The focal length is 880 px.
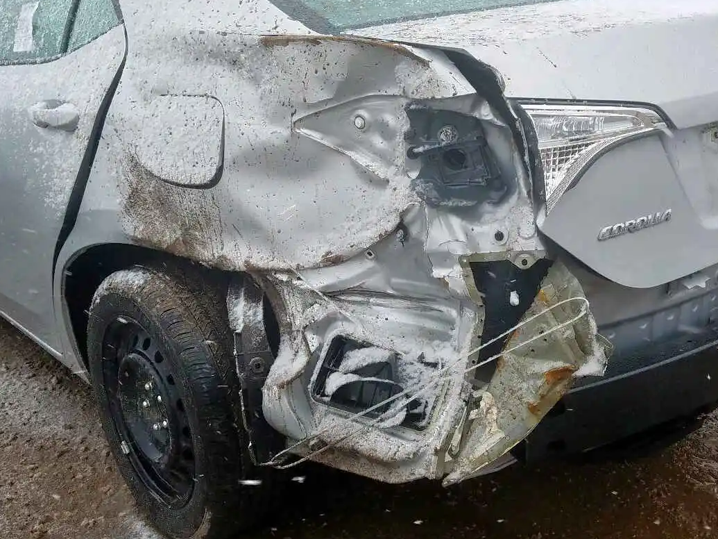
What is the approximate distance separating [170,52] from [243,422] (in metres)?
0.85

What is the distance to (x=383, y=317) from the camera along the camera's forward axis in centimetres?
170

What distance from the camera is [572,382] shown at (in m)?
1.62

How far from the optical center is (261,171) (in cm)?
178

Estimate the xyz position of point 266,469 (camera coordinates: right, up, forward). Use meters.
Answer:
(-0.22, -0.47, 2.07)

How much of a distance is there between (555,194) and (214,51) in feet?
2.65

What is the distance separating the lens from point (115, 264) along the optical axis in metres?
2.40

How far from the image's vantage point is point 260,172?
1785 mm

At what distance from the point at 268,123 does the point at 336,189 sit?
204 mm

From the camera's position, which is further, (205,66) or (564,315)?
(205,66)

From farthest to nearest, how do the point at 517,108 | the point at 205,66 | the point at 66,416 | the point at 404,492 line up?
the point at 66,416 → the point at 404,492 → the point at 205,66 → the point at 517,108

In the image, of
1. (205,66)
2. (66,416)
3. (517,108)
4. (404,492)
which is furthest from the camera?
(66,416)

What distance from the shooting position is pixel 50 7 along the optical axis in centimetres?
254

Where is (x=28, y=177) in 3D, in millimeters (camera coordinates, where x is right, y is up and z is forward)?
(-936, 261, 2466)

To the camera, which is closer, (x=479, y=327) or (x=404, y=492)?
(x=479, y=327)

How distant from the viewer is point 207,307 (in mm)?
2037

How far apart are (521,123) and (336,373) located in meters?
0.62

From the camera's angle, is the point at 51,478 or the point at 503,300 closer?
the point at 503,300

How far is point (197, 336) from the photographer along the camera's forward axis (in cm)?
199

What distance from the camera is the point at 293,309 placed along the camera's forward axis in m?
1.82

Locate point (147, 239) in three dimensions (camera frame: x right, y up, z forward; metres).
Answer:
(-0.51, 0.07, 2.09)

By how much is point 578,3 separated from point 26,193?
5.22 ft

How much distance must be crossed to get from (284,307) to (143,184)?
19.3 inches
